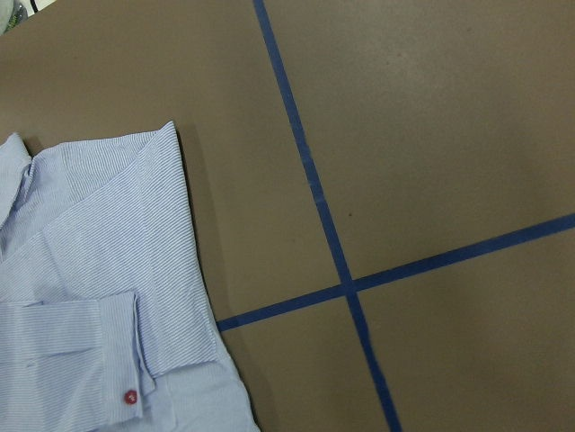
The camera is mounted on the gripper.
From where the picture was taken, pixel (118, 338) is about 40.1 centimeters away.
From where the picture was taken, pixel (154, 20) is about 42.6 centimeters away.
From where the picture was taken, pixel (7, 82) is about 48.6 centimeters away.
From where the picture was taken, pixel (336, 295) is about 34.5 centimeters away.
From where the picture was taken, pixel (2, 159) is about 46.3 centimeters away.
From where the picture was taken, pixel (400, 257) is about 33.1 centimeters away.
